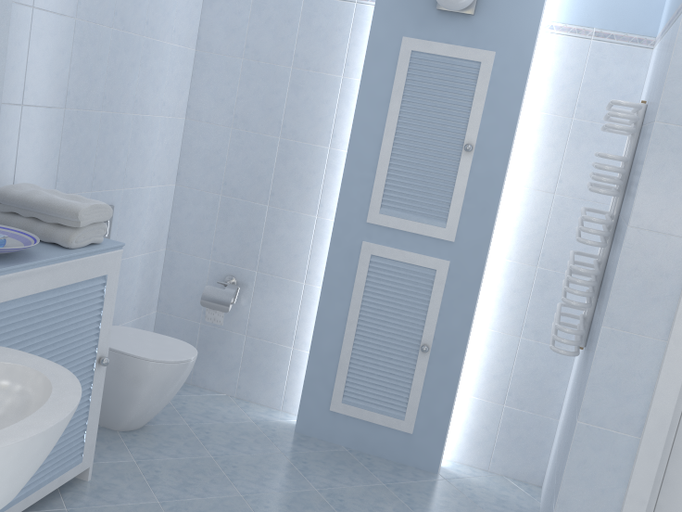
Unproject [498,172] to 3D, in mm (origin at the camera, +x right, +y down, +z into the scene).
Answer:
(669, -355, 3493)

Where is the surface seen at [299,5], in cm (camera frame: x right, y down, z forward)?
(-19, -117, 384)

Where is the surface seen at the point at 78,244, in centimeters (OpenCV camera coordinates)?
(-86, -4, 269)

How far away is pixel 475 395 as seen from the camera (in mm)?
3841

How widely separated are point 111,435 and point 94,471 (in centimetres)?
34

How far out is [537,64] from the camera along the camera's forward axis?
359cm

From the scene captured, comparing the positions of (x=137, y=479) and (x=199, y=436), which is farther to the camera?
(x=199, y=436)

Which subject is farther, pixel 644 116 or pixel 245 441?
pixel 245 441

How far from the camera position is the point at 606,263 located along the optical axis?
3.13 meters

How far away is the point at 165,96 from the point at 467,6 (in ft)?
4.72

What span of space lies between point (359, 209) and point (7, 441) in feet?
7.80

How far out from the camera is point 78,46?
10.2ft

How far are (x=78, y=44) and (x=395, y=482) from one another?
7.25 feet

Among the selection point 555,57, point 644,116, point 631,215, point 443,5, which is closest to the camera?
point 631,215

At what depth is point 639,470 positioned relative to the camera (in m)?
2.68

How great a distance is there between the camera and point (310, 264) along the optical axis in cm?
398

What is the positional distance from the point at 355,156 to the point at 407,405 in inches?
45.2

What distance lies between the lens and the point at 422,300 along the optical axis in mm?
3651

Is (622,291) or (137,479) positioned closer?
(622,291)

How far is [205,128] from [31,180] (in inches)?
46.9

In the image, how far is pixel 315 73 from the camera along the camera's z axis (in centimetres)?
386

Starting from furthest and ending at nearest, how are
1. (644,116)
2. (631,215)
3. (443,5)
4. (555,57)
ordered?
(555,57)
(443,5)
(644,116)
(631,215)

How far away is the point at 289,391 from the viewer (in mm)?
4096
